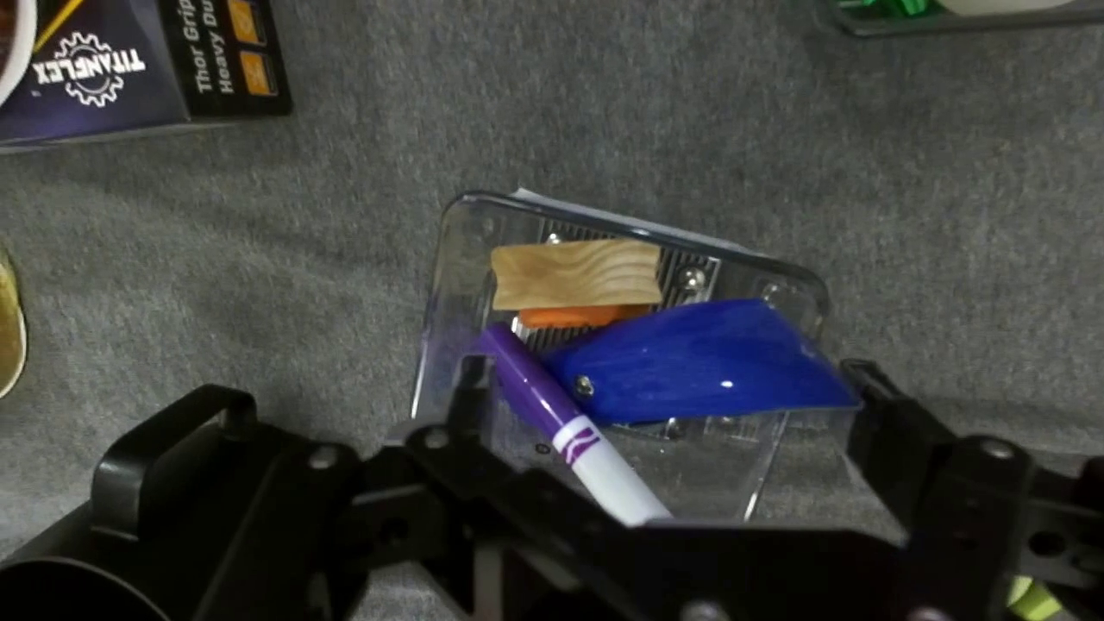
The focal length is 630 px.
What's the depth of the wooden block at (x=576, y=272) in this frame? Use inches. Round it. Approximately 8 inches
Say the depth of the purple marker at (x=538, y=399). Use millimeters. Approximately 202 millimeters
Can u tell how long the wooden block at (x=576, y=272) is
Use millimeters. Approximately 50 millimeters
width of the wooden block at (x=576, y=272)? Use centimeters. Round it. Approximately 2 centimeters
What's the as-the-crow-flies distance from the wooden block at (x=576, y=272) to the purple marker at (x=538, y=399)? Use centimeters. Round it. Approximately 4 centimeters
